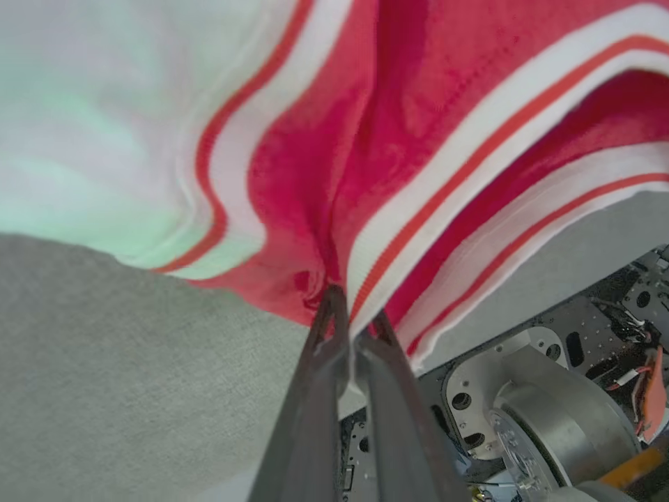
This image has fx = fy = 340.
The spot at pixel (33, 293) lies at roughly 143 mm from the camera.
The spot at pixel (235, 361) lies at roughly 171 mm from the camera.
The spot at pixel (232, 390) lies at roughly 178 mm from the camera.
